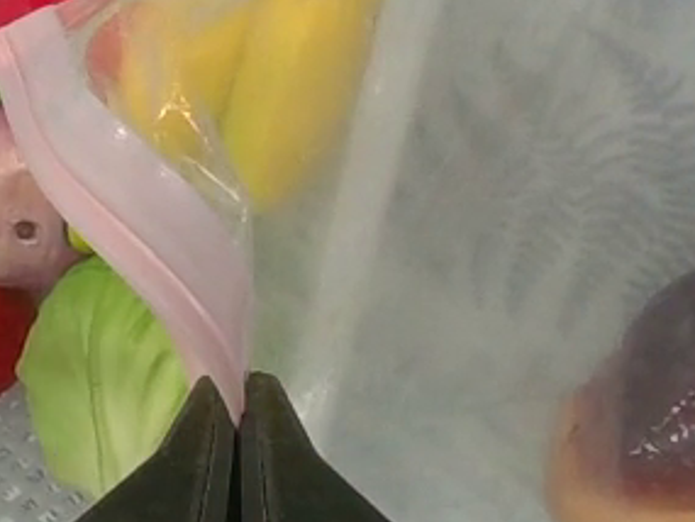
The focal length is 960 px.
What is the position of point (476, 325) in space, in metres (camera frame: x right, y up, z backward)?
(0.044, -0.022, -0.338)

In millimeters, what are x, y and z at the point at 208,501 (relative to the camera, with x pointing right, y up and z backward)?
(-14, -23, -92)

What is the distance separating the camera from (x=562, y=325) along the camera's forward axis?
32.5cm

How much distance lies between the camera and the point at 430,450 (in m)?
0.350

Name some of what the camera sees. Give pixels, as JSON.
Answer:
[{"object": "clear zip-top bag", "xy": [642, 137]}, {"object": "pink zipper", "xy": [125, 176]}]

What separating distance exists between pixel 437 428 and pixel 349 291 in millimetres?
121

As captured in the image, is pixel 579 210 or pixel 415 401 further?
pixel 415 401

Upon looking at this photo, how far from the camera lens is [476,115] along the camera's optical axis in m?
0.330

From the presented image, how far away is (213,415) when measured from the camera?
0.122 metres

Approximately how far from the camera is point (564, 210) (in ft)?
1.052

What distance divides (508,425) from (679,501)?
0.103m

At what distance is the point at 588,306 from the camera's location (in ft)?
1.049

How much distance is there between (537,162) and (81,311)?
157mm

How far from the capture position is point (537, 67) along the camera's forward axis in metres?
0.320

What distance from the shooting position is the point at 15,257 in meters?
0.351

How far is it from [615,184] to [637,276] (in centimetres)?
3.0

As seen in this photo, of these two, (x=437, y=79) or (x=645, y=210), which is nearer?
(x=645, y=210)

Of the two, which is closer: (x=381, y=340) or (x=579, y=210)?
(x=579, y=210)
